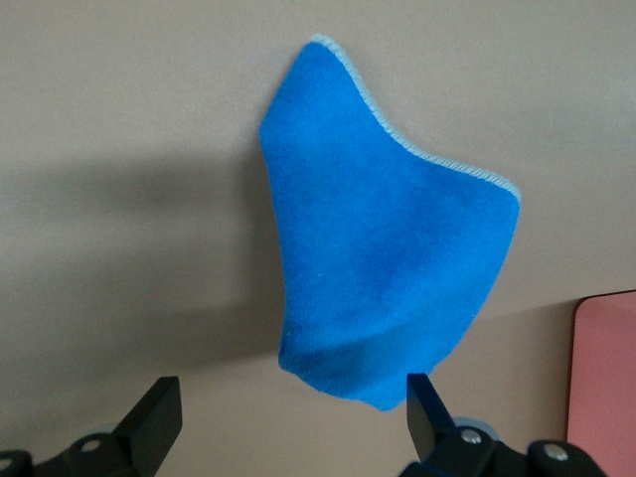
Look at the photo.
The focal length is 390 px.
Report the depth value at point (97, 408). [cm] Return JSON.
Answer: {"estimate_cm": 22.6}
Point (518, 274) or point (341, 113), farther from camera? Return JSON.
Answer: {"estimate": "point (518, 274)"}
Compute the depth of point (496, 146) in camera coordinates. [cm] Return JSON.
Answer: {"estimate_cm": 23.9}
